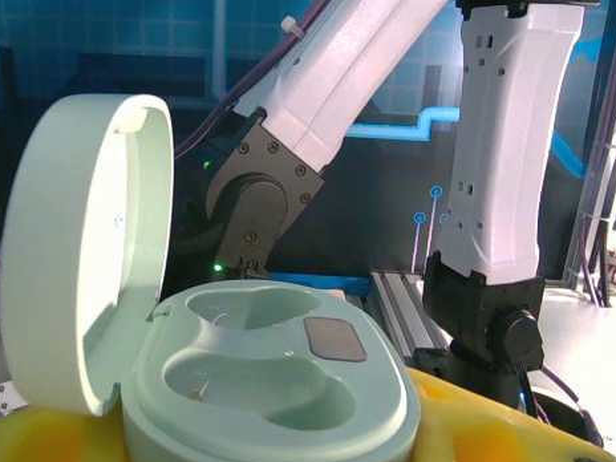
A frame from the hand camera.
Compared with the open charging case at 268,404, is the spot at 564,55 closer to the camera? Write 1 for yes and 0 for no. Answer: 0
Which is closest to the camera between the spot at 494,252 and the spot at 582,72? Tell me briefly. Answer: The spot at 494,252, it seems.
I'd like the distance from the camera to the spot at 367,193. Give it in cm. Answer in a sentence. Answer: It's roughly 73.4 cm from the lens.
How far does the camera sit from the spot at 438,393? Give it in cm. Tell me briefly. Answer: 7.7 cm, roughly.
